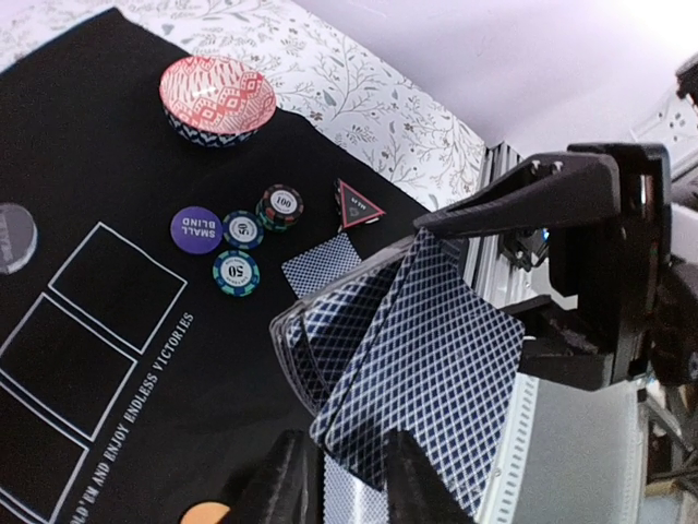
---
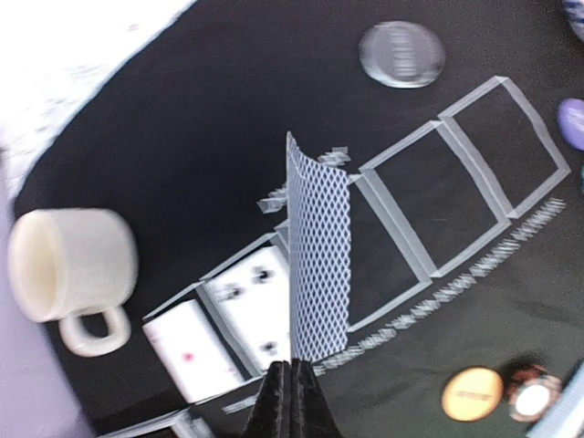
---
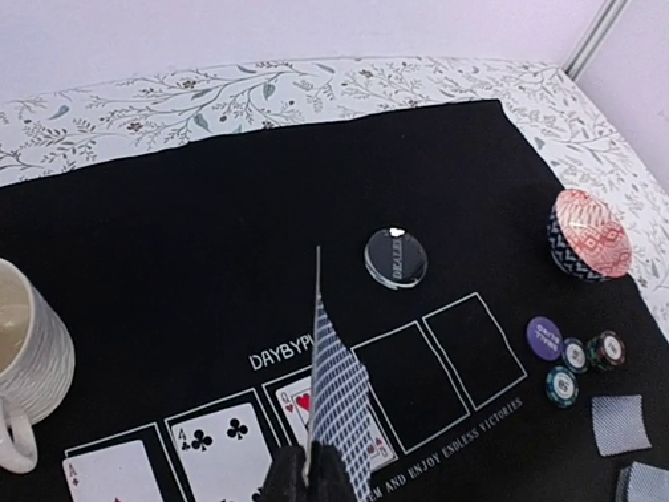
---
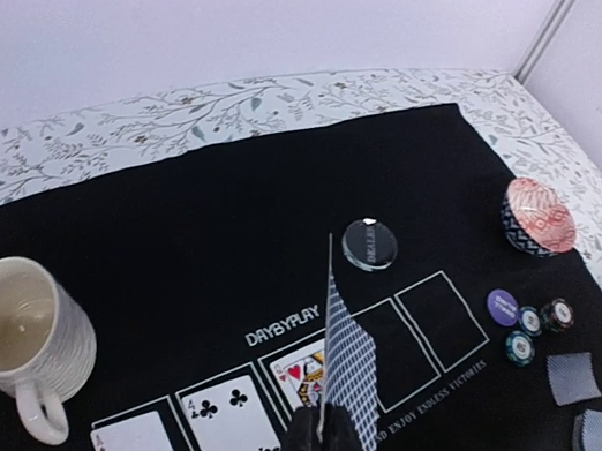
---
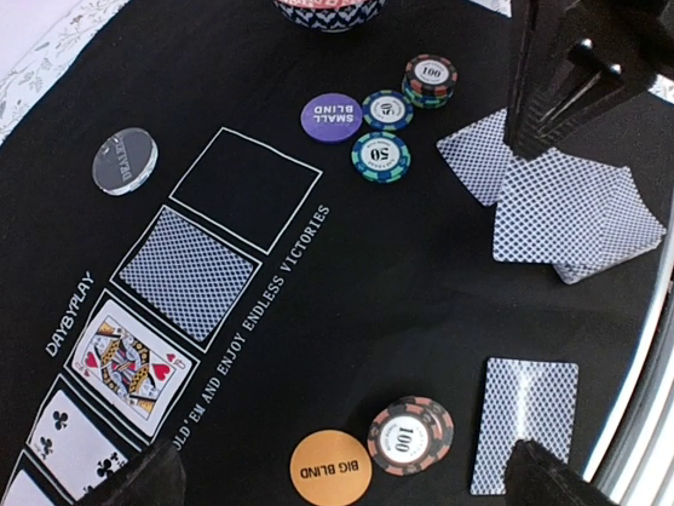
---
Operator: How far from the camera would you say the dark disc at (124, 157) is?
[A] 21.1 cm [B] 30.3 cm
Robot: [B] 30.3 cm
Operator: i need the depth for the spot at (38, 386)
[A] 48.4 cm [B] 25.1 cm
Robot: [B] 25.1 cm
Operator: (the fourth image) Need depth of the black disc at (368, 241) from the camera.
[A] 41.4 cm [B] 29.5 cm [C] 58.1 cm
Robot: [A] 41.4 cm
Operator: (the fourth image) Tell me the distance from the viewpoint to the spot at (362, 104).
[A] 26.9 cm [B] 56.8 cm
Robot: [B] 56.8 cm
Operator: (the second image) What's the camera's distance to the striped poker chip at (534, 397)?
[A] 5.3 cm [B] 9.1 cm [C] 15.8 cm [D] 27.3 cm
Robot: [C] 15.8 cm
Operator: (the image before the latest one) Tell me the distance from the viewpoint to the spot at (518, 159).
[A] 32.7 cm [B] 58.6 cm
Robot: [B] 58.6 cm
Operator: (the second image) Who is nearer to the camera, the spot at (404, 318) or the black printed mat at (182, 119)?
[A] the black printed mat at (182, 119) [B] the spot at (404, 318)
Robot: [B] the spot at (404, 318)
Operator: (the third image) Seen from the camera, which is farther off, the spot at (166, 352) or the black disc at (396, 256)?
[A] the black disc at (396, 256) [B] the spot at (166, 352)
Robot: [A] the black disc at (396, 256)
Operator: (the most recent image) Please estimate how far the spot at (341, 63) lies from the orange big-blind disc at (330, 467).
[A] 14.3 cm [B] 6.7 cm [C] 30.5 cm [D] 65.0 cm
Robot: [C] 30.5 cm
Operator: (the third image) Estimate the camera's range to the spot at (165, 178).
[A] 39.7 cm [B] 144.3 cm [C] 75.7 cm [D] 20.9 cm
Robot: [A] 39.7 cm
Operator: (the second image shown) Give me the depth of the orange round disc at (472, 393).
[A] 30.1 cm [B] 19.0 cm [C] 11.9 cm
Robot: [B] 19.0 cm
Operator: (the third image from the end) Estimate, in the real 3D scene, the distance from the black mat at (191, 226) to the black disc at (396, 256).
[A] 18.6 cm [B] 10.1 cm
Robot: [A] 18.6 cm
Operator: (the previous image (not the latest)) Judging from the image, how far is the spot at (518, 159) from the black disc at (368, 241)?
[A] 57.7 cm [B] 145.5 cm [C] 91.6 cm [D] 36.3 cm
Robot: [D] 36.3 cm
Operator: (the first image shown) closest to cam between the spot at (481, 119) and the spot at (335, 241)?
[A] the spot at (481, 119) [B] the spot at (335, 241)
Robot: [B] the spot at (335, 241)
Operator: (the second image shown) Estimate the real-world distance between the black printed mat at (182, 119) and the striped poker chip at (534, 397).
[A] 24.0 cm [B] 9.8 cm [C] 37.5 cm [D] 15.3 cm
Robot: [C] 37.5 cm
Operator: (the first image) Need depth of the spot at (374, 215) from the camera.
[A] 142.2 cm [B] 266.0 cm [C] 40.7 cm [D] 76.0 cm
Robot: [C] 40.7 cm
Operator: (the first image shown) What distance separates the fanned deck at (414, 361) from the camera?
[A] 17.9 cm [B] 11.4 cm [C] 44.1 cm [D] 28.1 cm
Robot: [B] 11.4 cm
